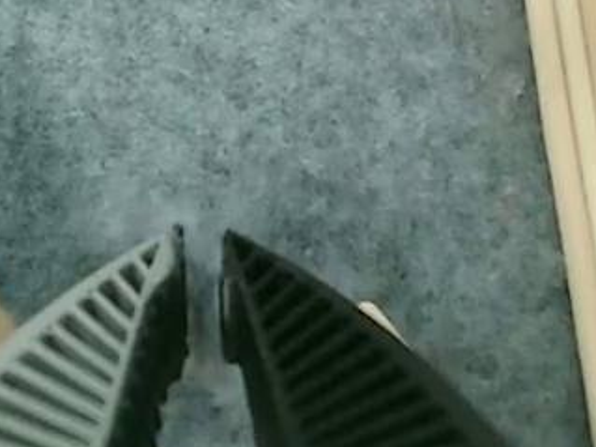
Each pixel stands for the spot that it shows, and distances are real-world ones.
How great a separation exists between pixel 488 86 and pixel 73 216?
3.53 inches

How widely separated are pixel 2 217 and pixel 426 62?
92 millimetres

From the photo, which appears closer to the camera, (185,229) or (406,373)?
(406,373)

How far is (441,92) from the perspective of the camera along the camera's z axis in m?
0.176

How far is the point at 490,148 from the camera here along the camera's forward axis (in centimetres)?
17.6

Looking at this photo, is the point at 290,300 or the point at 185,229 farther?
the point at 185,229

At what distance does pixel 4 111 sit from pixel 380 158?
0.252 feet

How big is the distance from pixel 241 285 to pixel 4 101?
0.076 m

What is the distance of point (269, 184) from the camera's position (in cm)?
17.1

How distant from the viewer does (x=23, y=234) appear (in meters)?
0.166

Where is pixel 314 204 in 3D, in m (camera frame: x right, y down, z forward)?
(0.003, -0.004, 0.172)

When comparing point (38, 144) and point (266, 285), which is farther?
point (38, 144)

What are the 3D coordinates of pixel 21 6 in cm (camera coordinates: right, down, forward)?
(-5.7, -4.4, 16.9)

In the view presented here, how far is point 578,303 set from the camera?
173 mm

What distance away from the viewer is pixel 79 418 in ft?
0.309

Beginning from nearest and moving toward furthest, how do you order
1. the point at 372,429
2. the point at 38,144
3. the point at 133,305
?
the point at 372,429, the point at 133,305, the point at 38,144

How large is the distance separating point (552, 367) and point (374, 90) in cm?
6.6

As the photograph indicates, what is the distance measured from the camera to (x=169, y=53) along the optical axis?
6.74 inches

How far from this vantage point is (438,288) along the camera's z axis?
17.3 cm

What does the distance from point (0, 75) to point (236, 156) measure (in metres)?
0.050

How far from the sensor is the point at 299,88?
173 mm

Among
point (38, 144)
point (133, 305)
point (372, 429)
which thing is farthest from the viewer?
point (38, 144)

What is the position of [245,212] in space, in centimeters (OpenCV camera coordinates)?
(-1.1, -0.2, 17.1)
